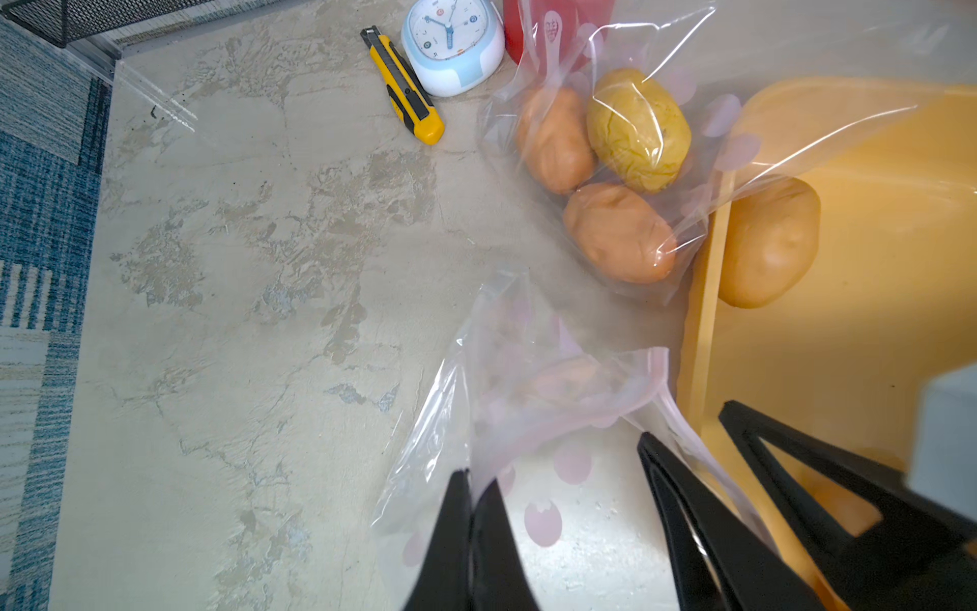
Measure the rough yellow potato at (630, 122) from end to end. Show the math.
Real span ≈ 8.4 cm
Edges: (594, 88), (679, 168)
Span in the image = √((679 − 594)² + (168 − 88)²) = 117 px
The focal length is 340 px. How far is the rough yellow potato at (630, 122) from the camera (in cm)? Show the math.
Depth = focal length × real span / span in the image = 340 × 8.4 / 117 = 24.4 cm
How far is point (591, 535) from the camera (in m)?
0.269
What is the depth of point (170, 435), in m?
0.342
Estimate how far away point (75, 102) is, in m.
0.452
